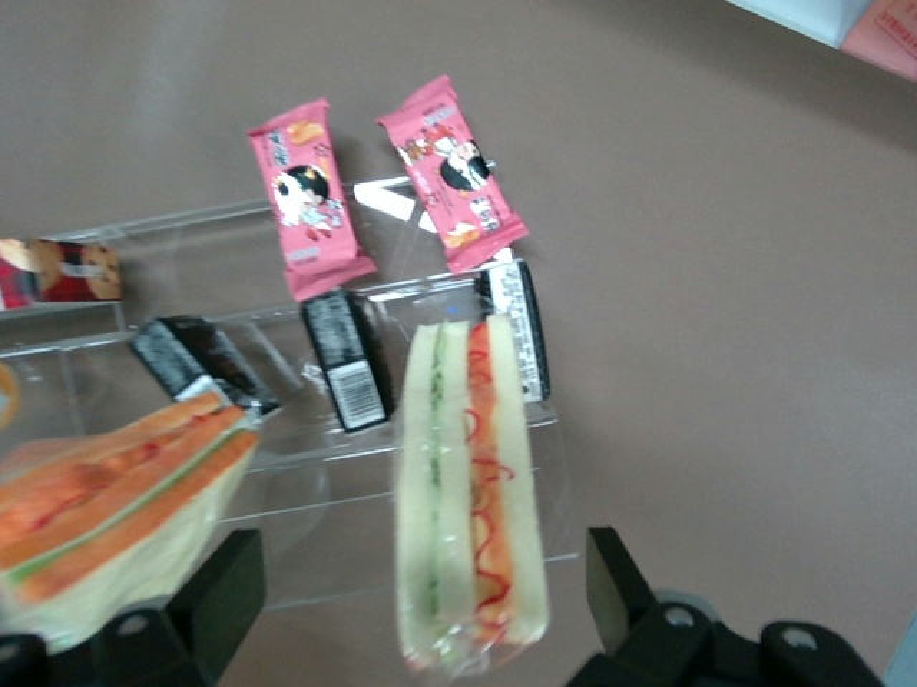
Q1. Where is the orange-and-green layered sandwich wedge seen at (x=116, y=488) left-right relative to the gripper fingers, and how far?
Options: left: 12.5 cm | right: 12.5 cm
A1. left: 12.5 cm

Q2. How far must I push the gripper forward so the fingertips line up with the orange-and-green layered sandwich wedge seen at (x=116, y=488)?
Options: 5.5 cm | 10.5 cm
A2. 5.5 cm

